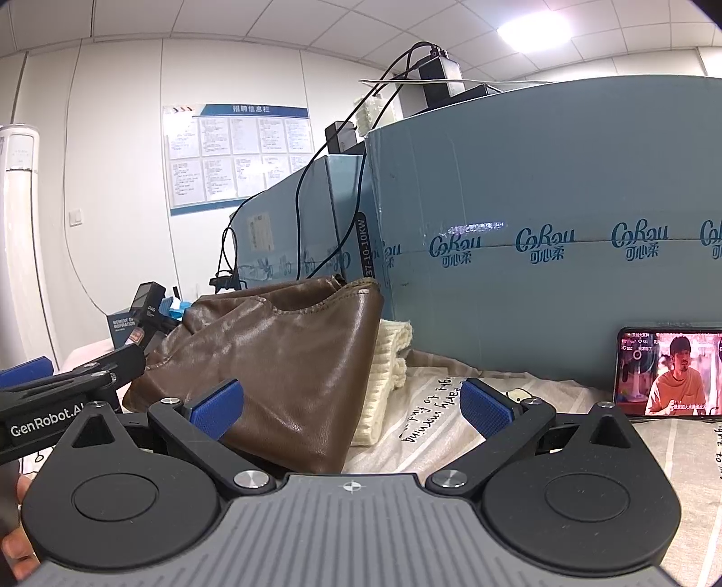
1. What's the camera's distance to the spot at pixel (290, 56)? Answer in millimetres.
About 2347 mm.
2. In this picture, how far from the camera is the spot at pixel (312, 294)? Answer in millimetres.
About 374 mm.
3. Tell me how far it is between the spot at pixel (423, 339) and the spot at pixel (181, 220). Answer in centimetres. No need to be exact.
Just about 206 cm.
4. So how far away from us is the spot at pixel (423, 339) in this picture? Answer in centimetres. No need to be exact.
Roughly 36 cm from the viewpoint.
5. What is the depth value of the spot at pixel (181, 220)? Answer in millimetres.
About 1960 mm.
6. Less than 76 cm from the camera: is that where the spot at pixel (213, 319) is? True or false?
true
